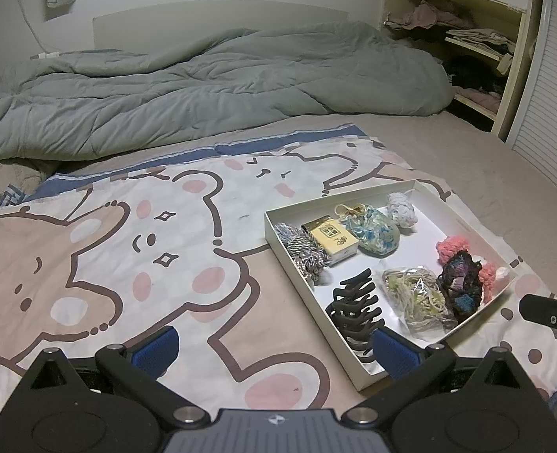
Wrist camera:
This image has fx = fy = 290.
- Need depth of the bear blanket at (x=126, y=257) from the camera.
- 15.9 in
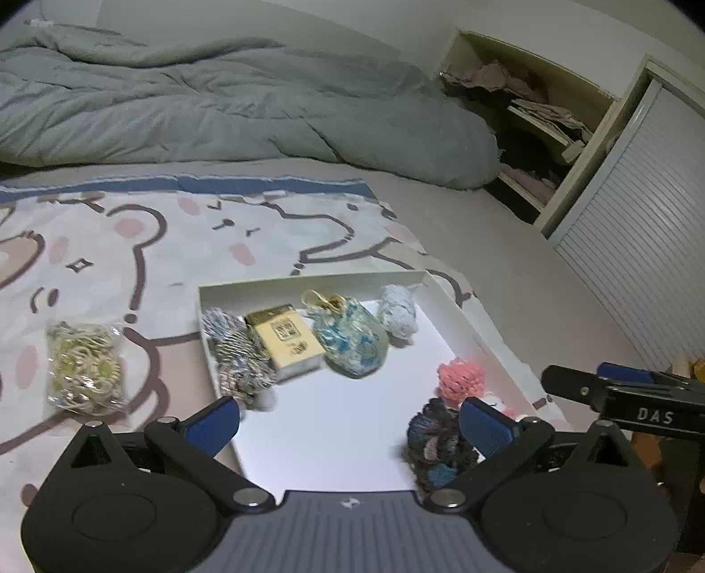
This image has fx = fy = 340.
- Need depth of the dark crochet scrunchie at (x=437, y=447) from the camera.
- 10.4 in
